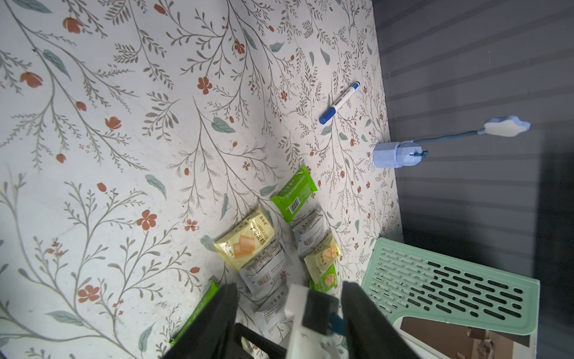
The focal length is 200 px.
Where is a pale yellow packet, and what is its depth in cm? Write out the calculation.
Location: (246, 240)
Edge pixels: (236, 226), (258, 252)
Size in the image = √((258 − 236)² + (252 − 226)²) = 34 px
True size ≈ 4.7 cm
Distance = focal length × true size / size in the image = 200 × 4.7 / 34 = 27.6 cm
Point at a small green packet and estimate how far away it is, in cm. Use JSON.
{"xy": [327, 282], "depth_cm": 39.8}
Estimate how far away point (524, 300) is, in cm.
32.8
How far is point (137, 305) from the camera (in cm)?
21.9
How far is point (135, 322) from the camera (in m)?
0.219
